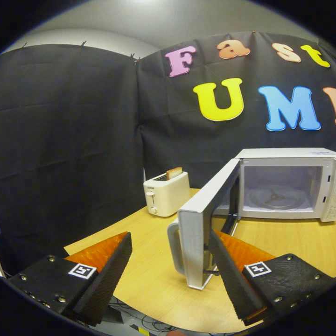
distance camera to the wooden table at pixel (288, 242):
26.7 cm.
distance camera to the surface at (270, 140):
66.9 cm.
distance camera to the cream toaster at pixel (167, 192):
57.1 cm.
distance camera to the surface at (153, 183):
58.2 cm.
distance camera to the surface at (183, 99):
91.4 cm.
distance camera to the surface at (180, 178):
64.1 cm.
